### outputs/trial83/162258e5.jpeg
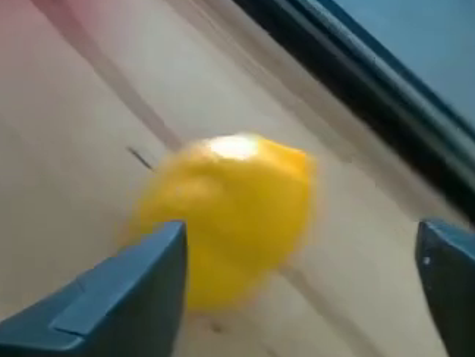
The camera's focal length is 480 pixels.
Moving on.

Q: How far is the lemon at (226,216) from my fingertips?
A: roughly 1.4 inches
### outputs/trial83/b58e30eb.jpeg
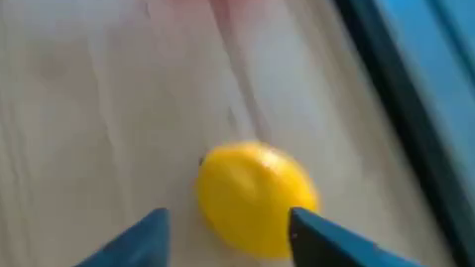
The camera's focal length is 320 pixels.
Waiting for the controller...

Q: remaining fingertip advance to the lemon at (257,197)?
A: roughly 1.7 inches
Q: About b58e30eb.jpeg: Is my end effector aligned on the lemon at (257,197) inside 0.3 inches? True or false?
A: false
